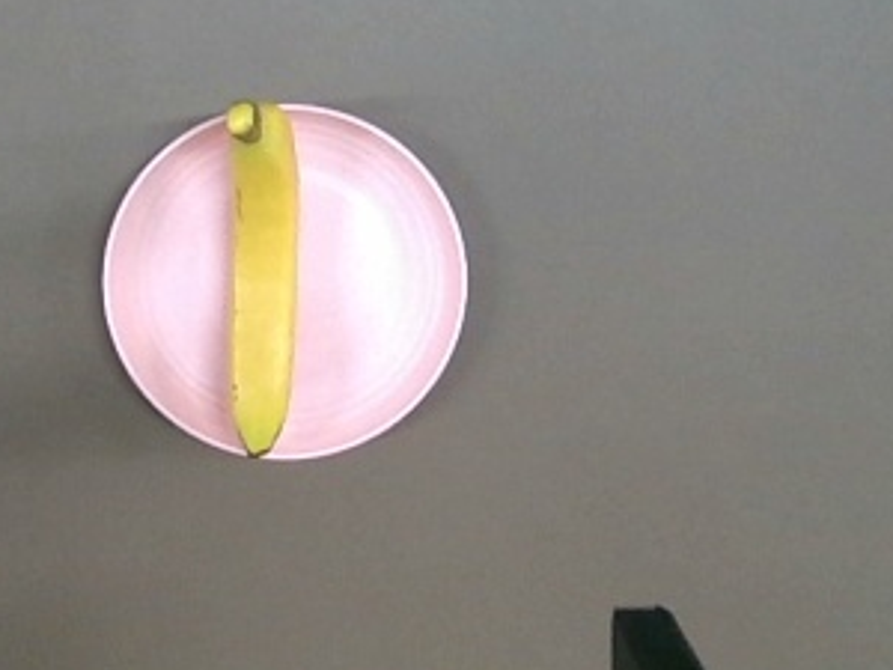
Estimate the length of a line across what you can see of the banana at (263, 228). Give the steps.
Physical size ~ 18.9 cm
Opposite edges: (262, 102), (266, 453)
Apparent size = sqrt((266 - 262)**2 + (453 - 102)**2) = 351 px
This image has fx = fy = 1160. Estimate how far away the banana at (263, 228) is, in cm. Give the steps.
Depth = focal length * physical size / apparent size = 1160 * 18.9 / 351 = 62.5 cm
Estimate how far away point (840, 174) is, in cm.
65.5
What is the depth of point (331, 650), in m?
0.69
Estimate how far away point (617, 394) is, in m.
0.67
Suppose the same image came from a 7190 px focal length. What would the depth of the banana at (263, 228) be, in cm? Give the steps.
Depth = focal length * physical size / apparent size = 7190 * 18.9 / 351 = 387.2 cm
